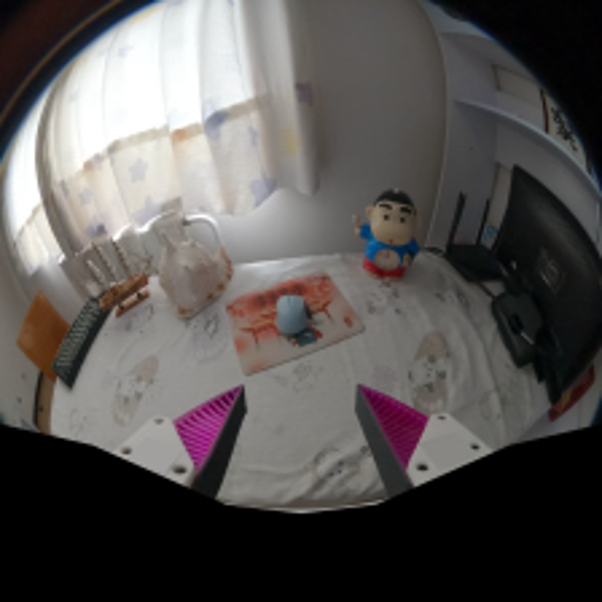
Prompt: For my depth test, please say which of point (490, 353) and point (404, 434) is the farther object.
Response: point (490, 353)

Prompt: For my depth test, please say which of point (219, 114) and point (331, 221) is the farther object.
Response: point (331, 221)

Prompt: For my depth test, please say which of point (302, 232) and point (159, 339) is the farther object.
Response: point (302, 232)

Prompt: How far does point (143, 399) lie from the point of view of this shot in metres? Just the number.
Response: 0.375

